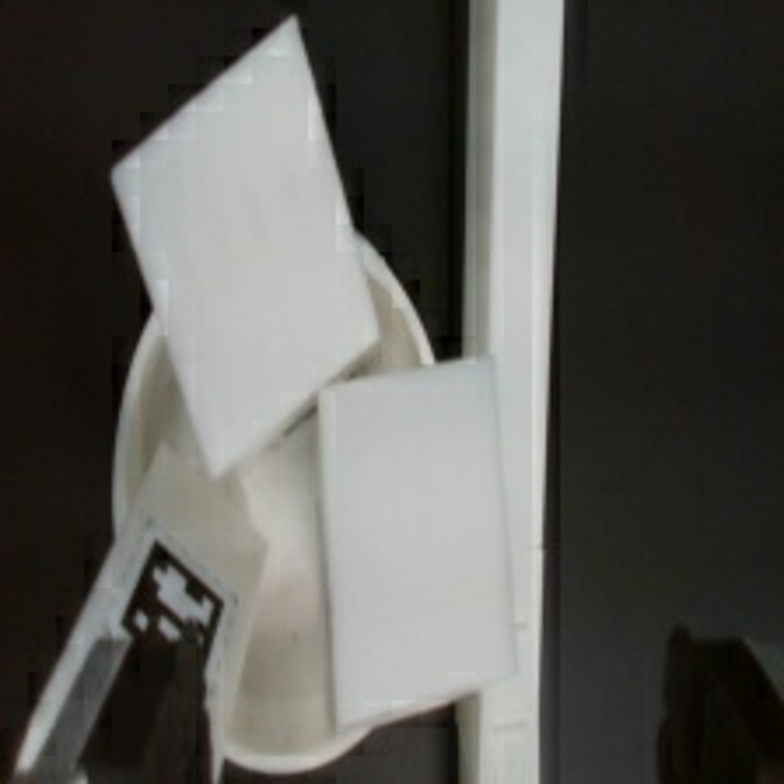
What's the white block at (236, 211)'s width (cm)? Tell me briefly.
The white block at (236, 211) is roughly 4 cm across.

Looking at this photo, what's the depth of the white block at (236, 211) (cm)? Tell me briefly.
The camera sees the white block at (236, 211) at a depth of 10 cm.

